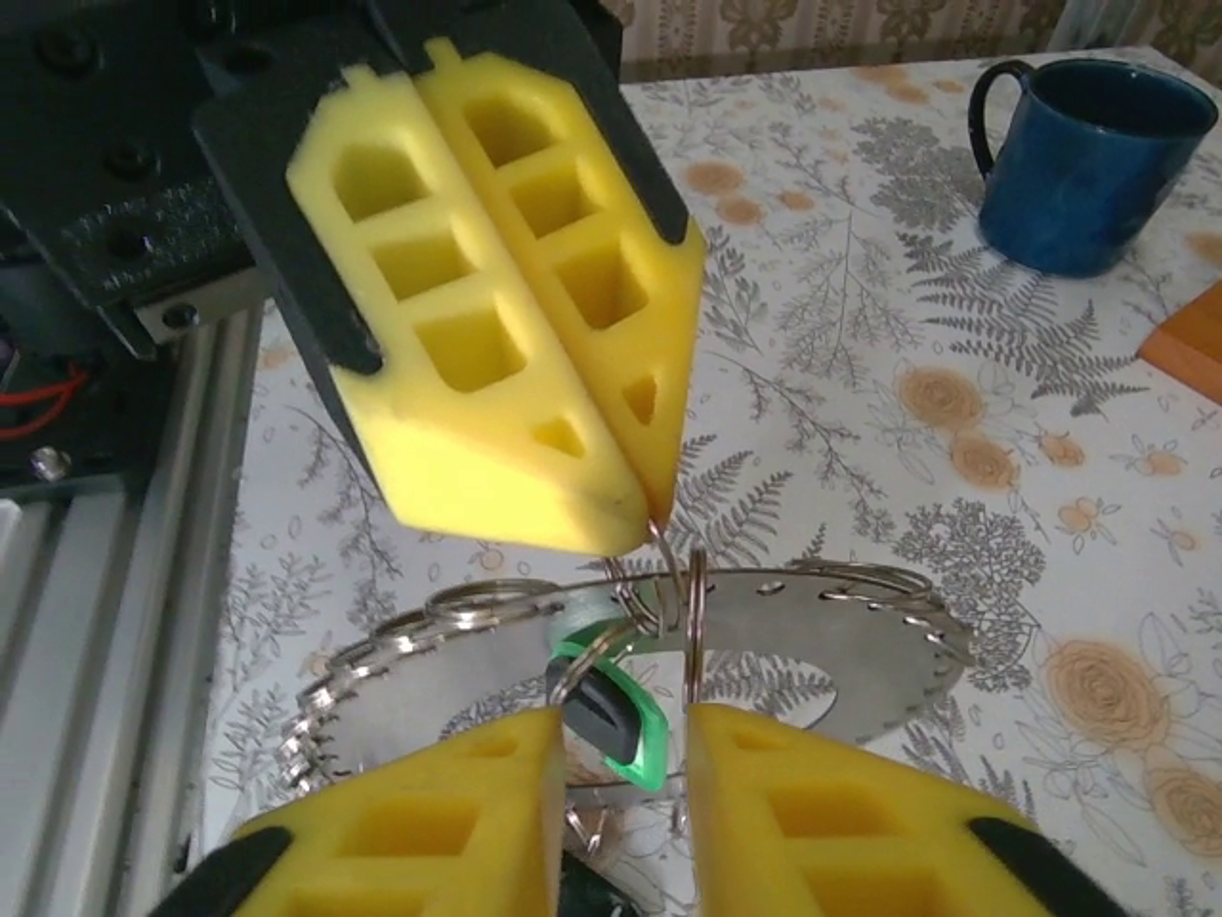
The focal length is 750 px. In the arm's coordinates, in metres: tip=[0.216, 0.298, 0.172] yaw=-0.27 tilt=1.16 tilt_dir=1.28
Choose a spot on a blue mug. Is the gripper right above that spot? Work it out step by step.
Blue mug: at (1104, 134)
Spot straight below the gripper: below the image
Error right in the image ≈ 0.238 m
Error up in the image ≈ 0.310 m
Image right, in the arm's axes = (cos(yaw), sin(yaw)) = (cos(-0.27), sin(-0.27)) = (0.964, -0.267)
Image up, in the arm's axes = (-sin(yaw), cos(yaw)) = (0.267, 0.964)
Move = error right × image right + error up × image up = 0.238 × (0.964, -0.267) + 0.310 × (0.267, 0.964) = (0.312, 0.235) m
Goal = tip + move = (0.216, 0.298) + (0.312, 0.235) = (0.528, 0.533) m
Distance to move = √(0.312² + 0.235²) = 0.391 m
Lined up (within 0.02 m)? 0.391 ≥ 0.02, so no
